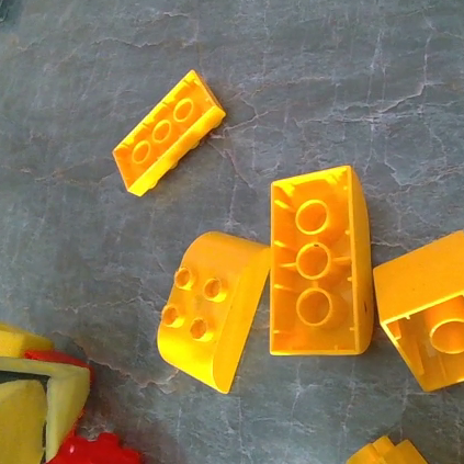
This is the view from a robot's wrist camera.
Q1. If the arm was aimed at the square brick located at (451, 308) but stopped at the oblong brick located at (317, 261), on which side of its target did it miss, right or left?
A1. Left.

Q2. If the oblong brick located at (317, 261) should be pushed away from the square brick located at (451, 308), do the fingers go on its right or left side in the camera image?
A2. Right.

